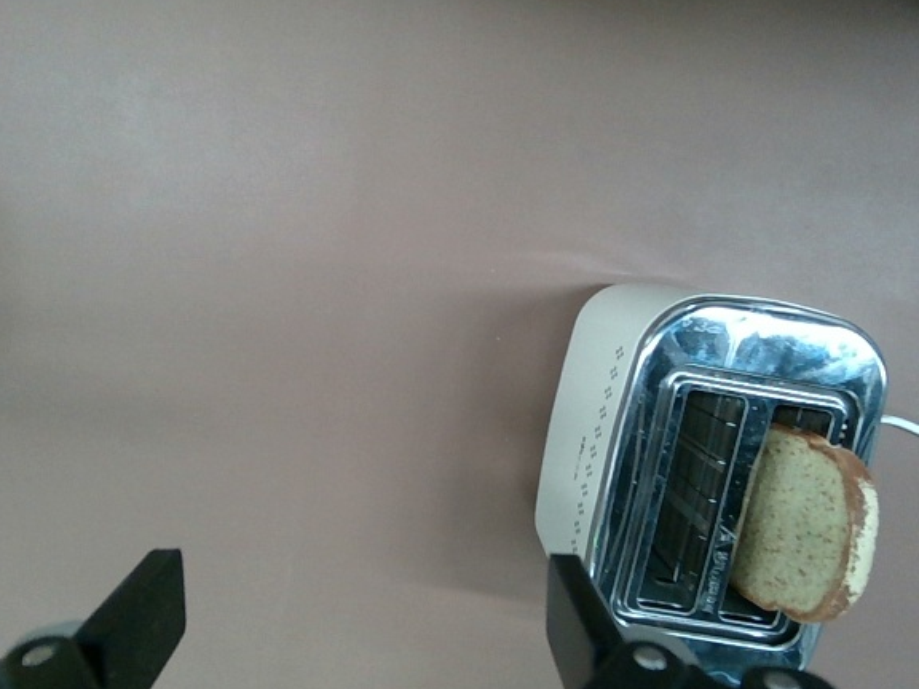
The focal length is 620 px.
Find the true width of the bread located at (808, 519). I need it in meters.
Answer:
0.072 meters.
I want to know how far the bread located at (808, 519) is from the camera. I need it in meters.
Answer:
0.344 meters.
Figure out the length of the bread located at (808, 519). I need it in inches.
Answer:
4.0 inches.
